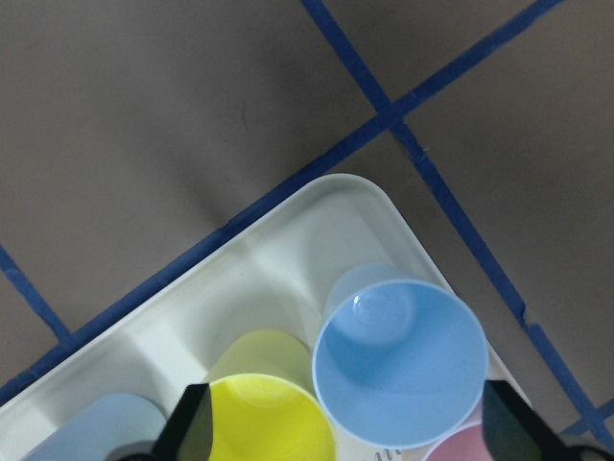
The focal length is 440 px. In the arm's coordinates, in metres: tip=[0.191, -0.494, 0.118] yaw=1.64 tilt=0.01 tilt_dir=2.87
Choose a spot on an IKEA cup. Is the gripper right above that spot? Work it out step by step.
IKEA cup: at (399, 364)
Where the gripper would land: (330, 307)
Offset right in the picture ≈ 0.038 m
Offset up in the picture ≈ -0.029 m
Picture right, in the arm's axes = (cos(yaw), sin(yaw)) = (cos(1.64), sin(1.64)) = (-0.069, 0.998)
Picture up, in the arm's axes = (-sin(yaw), cos(yaw)) = (-0.998, -0.069)
Move = offset right × picture right + offset up × picture up = 0.038 × (-0.069, 0.998) + (-0.029) × (-0.998, -0.069) = (0.026, 0.040) m
Target = tip + move = (0.191, -0.494) + (0.026, 0.040) = (0.217, -0.454) m
Length of the move = √(0.026² + 0.040²) = 0.048 m
Lined up (within 0.02 m)? 0.048 ≥ 0.02, so no
